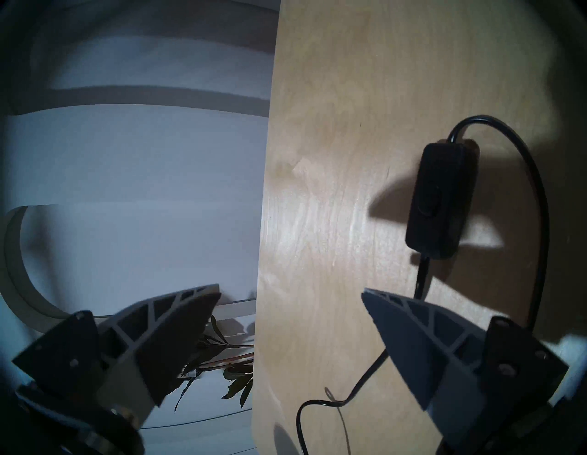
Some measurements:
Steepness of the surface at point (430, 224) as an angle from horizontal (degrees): 2°
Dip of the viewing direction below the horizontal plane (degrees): 26°
